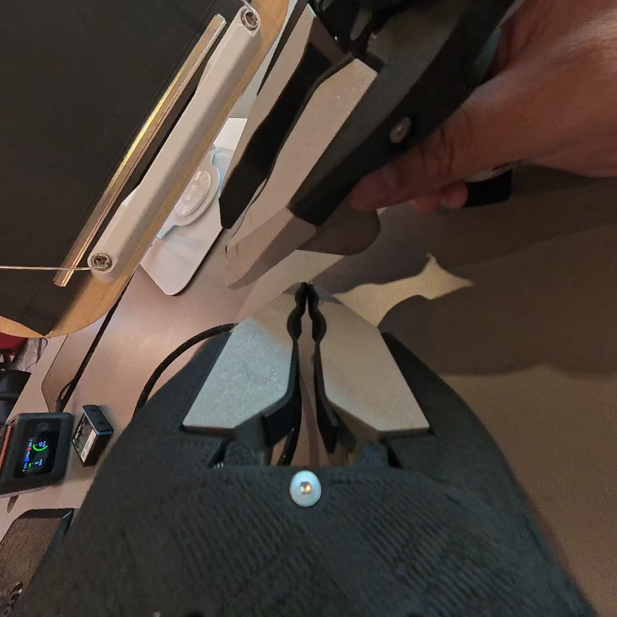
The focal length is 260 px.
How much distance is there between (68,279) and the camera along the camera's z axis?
6.96 inches

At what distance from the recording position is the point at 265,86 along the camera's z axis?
0.115m

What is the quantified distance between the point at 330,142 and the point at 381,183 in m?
0.026

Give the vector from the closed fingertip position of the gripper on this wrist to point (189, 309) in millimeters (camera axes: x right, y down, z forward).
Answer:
(-121, 16, 112)

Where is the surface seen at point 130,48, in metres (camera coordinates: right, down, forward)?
(-0.115, -0.168, 0.167)

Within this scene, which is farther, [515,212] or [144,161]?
[144,161]

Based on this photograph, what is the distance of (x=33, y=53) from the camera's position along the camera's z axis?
0.153 metres

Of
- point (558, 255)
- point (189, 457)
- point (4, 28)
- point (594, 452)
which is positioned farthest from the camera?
point (4, 28)

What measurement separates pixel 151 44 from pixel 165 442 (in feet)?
0.796

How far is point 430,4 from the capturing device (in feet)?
0.179

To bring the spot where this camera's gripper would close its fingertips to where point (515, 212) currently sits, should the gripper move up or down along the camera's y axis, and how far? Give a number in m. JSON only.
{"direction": "up", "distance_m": 0.037}

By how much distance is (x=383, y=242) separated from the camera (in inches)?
6.86

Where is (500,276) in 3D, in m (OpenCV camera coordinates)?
(0.099, -0.016, 0.133)

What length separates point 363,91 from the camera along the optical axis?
6.5cm

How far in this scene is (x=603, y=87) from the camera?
0.068m

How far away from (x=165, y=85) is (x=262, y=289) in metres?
0.154

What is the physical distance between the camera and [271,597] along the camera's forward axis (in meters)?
0.038

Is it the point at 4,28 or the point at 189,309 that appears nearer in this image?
the point at 4,28

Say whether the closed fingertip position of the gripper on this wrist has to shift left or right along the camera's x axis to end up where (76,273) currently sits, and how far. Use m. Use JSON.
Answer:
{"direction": "left", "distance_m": 0.160}

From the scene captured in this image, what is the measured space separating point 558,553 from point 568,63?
6.28 inches

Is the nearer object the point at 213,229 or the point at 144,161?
the point at 144,161

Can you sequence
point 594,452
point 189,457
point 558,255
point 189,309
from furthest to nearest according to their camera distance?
point 189,309
point 558,255
point 594,452
point 189,457

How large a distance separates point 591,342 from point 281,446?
16.6cm

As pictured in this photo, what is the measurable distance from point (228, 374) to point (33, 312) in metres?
0.191

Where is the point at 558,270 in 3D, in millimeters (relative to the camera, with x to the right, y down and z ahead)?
(118, -18, 122)

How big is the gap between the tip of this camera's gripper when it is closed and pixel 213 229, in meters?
0.179

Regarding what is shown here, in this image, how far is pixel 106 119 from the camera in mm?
169
